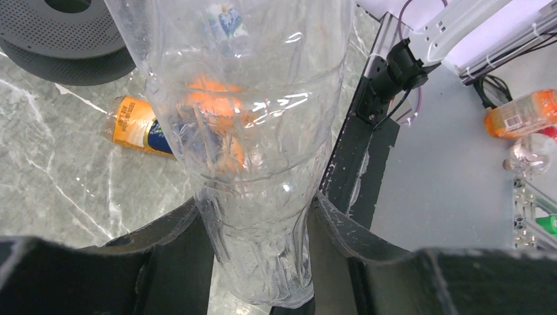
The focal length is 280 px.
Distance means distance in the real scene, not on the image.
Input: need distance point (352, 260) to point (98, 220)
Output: 40 centimetres.
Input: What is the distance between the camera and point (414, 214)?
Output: 57 centimetres.
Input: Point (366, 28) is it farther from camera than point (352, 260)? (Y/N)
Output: Y.
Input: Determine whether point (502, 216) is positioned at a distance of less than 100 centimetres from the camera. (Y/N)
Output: Y.
